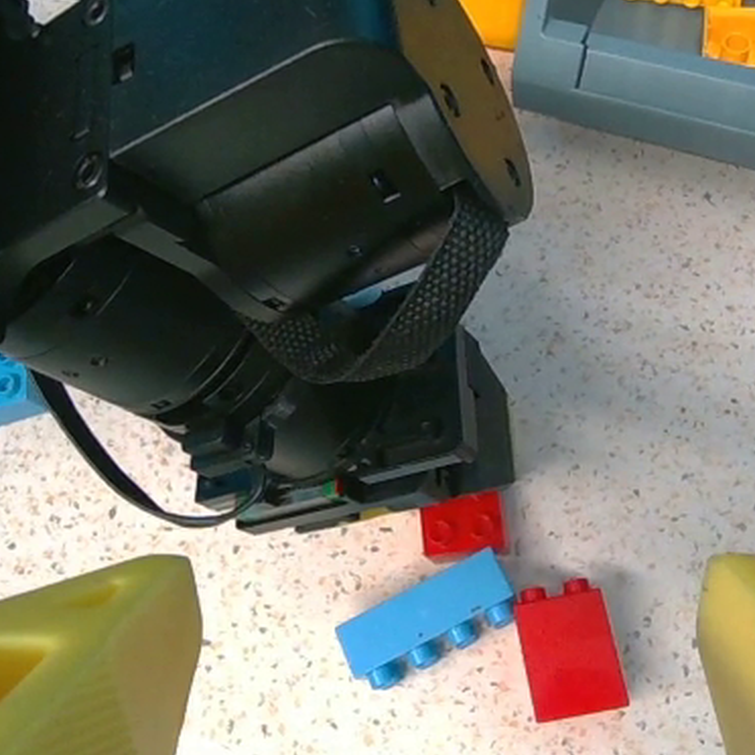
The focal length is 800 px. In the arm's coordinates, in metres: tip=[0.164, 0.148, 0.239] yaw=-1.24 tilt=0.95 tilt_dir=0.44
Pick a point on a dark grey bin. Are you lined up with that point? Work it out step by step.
Dark grey bin: at (609, 63)
Where the gripper would land if it went straight down: (535, 673)
Gap right in the picture ~ 0.048 m
Gap up in the picture ~ 0.239 m
Picture right, in the arm's axes = (cos(yaw), sin(yaw)) = (cos(-1.24), sin(-1.24)) = (0.325, -0.946)
Picture up, in the arm's axes = (-sin(yaw), cos(yaw)) = (0.946, 0.325)
Move = gap right * picture right + gap up * picture up = 0.048 * (0.325, -0.946) + 0.239 * (0.946, 0.325) = (0.242, 0.032) m
New position = tip + move = (0.164, 0.148) + (0.242, 0.032) = (0.406, 0.180) m
Length of the move = sqrt(0.242**2 + 0.032**2) = 0.244 m
Lined up (within 0.02 m)? 0.244 >= 0.02, so no
